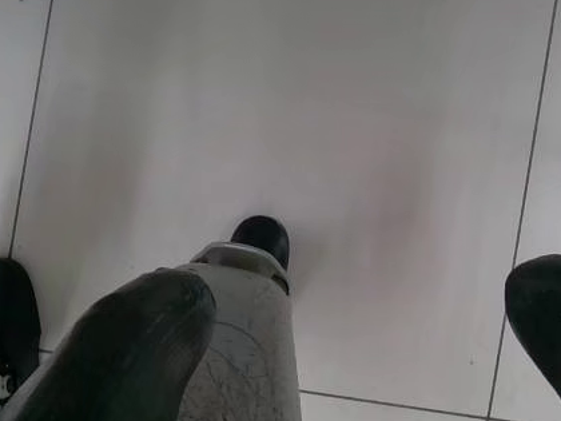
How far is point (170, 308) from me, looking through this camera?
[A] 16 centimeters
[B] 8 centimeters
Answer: B
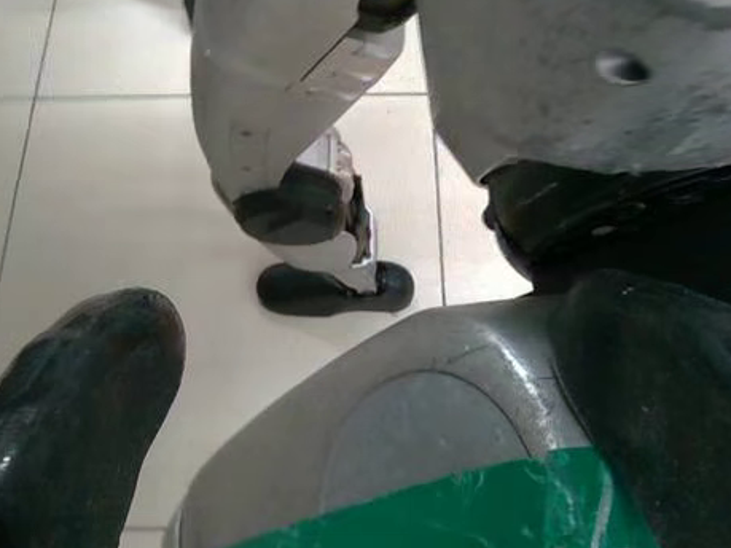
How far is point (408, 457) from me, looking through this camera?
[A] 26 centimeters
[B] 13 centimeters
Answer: B
